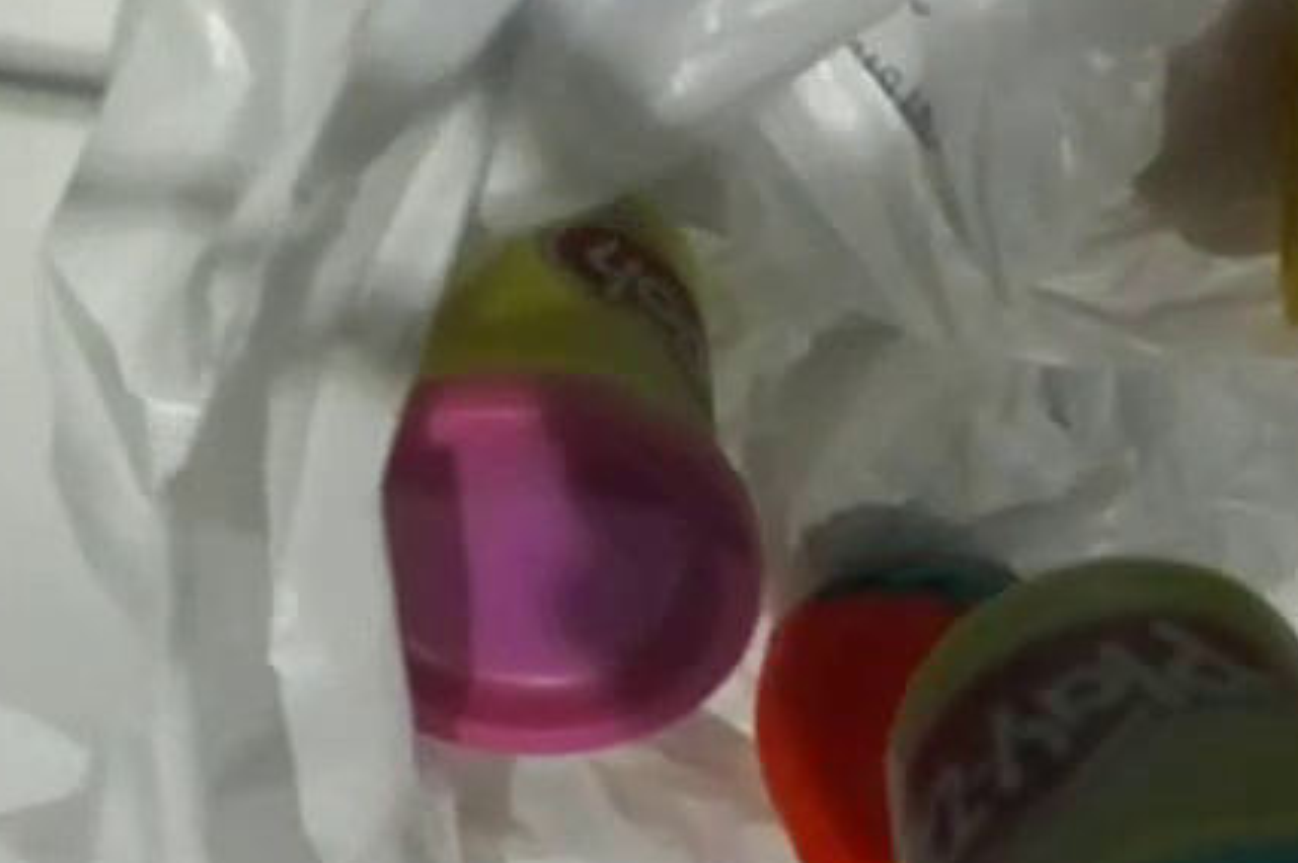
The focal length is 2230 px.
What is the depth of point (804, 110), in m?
0.24
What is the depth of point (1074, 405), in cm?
27.7
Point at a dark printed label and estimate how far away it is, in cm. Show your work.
Pixel: (1126, 670)
Opposite edges: (902, 806), (1228, 636)
Size in the image = sqrt((1228 - 902)^2 + (806 - 636)^2) = 368 px
Physical size: about 2.9 cm
Distance = focal length * physical size / size in the image = 2230 * 2.9 / 368 = 17.6 cm
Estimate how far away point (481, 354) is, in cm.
22.7
